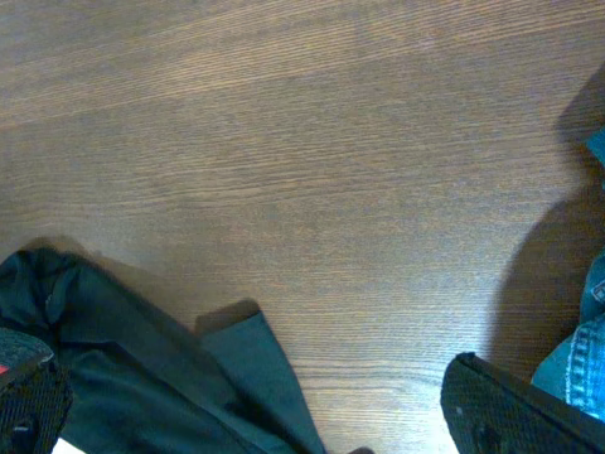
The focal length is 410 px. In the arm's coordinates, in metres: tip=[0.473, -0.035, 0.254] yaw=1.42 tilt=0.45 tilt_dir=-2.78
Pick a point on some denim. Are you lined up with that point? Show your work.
Denim: pixel (600, 371)
Going straight down, the gripper lands at: (326, 254)
Offset right in the image: about 0.172 m
Offset up in the image: about -0.062 m
Image right, in the arm's axes = (cos(yaw), sin(yaw)) = (cos(1.42), sin(1.42)) = (0.150, 0.989)
Image up, in the arm's axes = (-sin(yaw), cos(yaw)) = (-0.989, 0.150)
Move = offset right * image right + offset up * image up = 0.172 * (0.150, 0.989) + (-0.062) * (-0.989, 0.150) = (0.087, 0.161) m
Goal = tip + move = (0.473, -0.035) + (0.087, 0.161) = (0.560, 0.126) m
Distance to move = sqrt(0.087^2 + 0.161^2) = 0.183 m
Lined up (within 0.02 m)? 0.183 >= 0.02, so no
